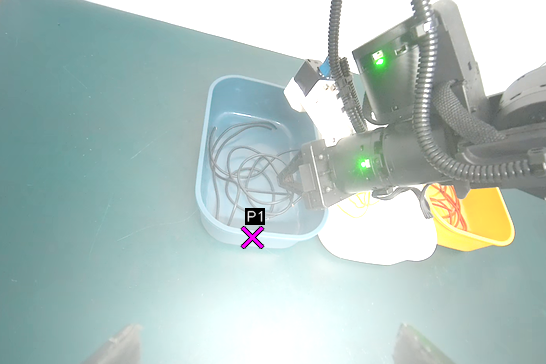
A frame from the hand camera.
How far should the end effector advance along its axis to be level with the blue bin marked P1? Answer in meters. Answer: Around 0.176m
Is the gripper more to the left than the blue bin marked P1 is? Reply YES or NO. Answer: NO
